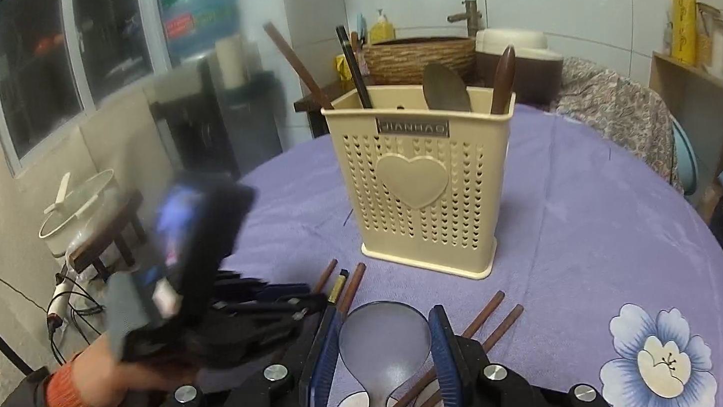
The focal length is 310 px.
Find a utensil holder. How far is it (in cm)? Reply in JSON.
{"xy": [429, 194], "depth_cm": 23.0}
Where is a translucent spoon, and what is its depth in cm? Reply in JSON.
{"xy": [382, 349], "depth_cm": 11.4}
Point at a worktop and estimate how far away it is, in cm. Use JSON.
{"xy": [584, 224], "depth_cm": 29.8}
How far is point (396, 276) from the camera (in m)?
0.286
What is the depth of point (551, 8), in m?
0.762
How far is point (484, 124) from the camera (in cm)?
17.6
